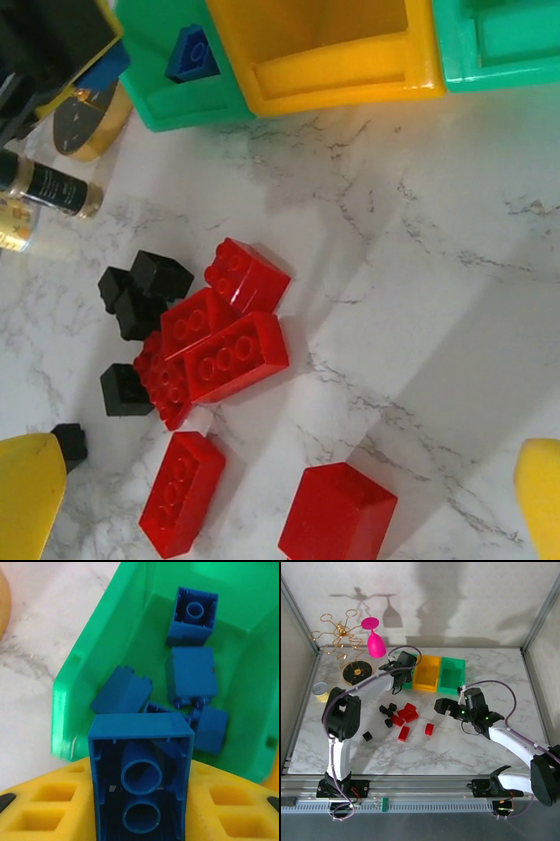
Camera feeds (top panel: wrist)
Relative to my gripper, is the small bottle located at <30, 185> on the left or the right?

left

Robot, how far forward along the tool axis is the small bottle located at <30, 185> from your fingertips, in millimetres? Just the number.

330

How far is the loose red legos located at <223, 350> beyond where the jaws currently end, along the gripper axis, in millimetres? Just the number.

154

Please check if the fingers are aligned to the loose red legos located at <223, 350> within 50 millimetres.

Nope.

